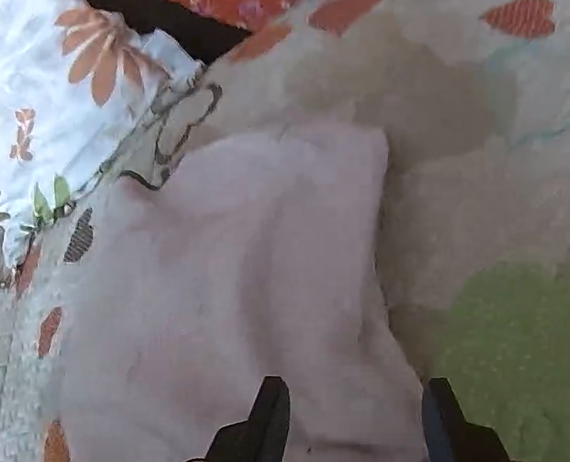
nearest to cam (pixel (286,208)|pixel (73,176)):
pixel (286,208)
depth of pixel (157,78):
518 millimetres
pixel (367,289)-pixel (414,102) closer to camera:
pixel (367,289)
